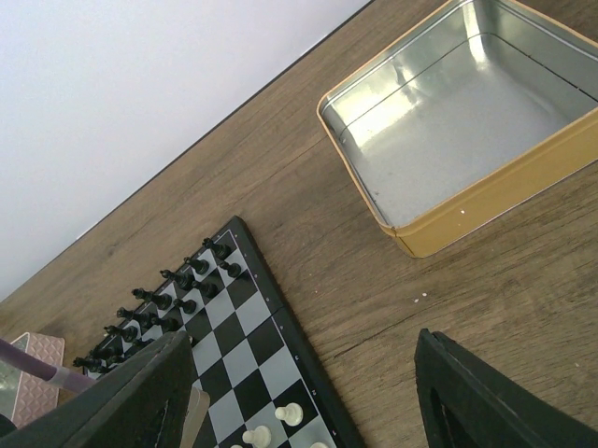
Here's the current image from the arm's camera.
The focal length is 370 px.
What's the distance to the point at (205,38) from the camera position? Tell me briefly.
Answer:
Roughly 50.7 cm from the viewpoint.
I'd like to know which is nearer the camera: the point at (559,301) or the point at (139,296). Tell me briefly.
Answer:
The closer one is the point at (559,301).
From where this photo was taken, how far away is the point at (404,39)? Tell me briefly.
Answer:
Maybe 34.8 cm.
